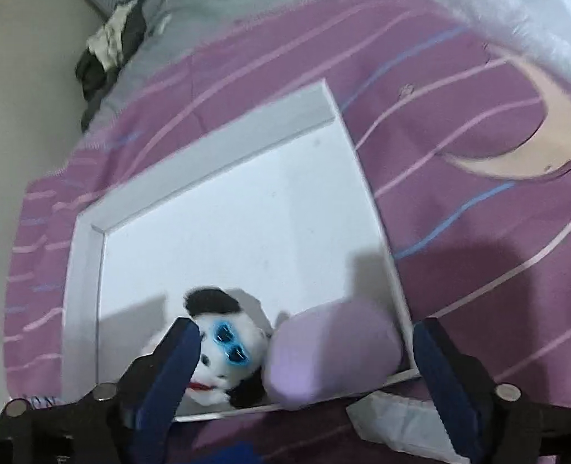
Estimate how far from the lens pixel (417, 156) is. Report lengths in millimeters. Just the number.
188
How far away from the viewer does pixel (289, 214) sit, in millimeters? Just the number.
231
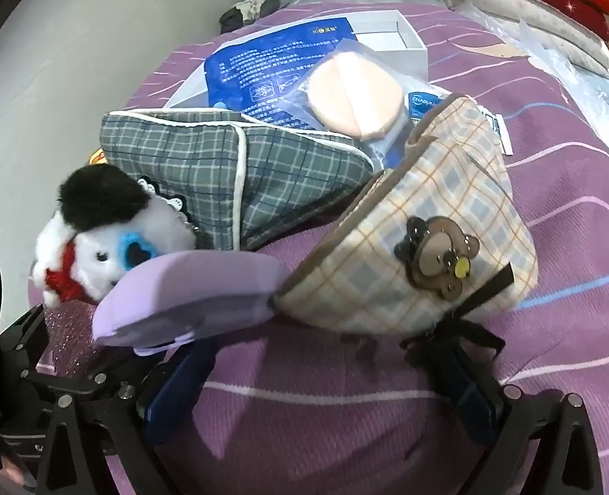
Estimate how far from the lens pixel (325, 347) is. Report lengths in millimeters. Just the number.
94
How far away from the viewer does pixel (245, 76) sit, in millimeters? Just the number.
127
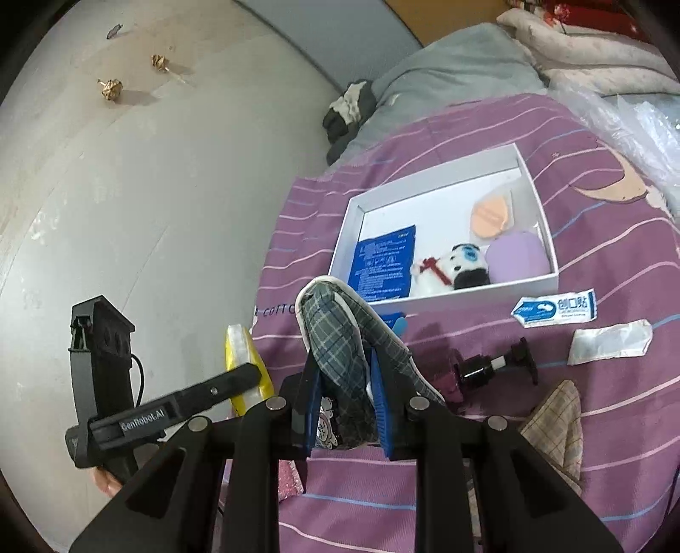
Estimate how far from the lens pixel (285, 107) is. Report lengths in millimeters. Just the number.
718
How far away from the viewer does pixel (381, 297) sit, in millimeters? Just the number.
315
